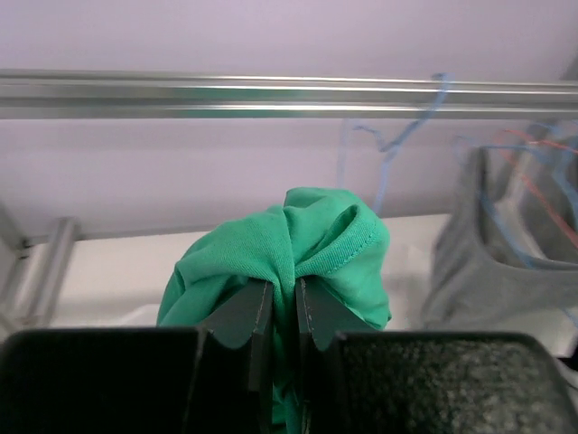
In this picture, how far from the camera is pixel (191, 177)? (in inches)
roughly 30.1 in

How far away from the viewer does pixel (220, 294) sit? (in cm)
roughly 11.1 cm

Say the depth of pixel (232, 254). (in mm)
roughly 109 mm

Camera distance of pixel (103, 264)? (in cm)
roughly 75.3 cm

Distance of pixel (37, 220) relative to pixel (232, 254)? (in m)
roughly 0.849 m

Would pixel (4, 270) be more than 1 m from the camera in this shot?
nope

